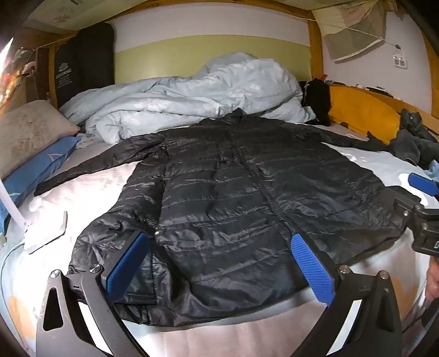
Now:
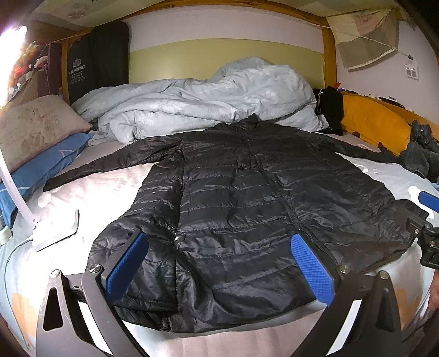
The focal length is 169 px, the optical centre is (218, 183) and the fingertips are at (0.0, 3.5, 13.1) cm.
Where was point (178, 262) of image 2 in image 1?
[155, 255]
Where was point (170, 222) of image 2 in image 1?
[151, 217]
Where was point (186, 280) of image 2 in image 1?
[162, 272]
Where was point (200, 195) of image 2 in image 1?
[181, 189]
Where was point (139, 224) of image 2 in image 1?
[120, 220]
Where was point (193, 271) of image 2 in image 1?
[170, 263]
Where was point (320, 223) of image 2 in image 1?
[303, 213]
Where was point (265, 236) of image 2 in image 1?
[245, 227]
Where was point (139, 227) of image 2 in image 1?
[120, 222]
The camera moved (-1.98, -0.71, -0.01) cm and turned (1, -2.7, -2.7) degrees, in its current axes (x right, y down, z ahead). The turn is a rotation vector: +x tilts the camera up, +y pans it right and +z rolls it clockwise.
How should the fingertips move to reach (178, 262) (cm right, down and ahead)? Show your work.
Same point in image 1: (155, 255)
Lens distortion: too large to triangulate
Estimated depth ≈ 15.4 cm
Right of the camera ≈ -4.1 cm
Down from the camera ≈ 8.0 cm
From the fingertips = (right, down, depth) − fingertips = (-4.1, 8.0, 15.4) − (0.0, 3.5, 13.1) = (-4.1, 4.5, 2.3) cm
If I closed now, would that point be between the fingertips? no
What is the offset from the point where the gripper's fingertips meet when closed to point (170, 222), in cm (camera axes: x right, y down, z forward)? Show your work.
Same point in image 1: (151, 217)
Lens distortion: too large to triangulate
Estimated depth ≈ 23.5 cm
Right of the camera ≈ -7.0 cm
Down from the camera ≈ 5.7 cm
From the fingertips = (right, down, depth) − fingertips = (-7.0, 5.7, 23.5) − (0.0, 3.5, 13.1) = (-7.0, 2.2, 10.4) cm
If I closed now, would that point be between the fingertips? no
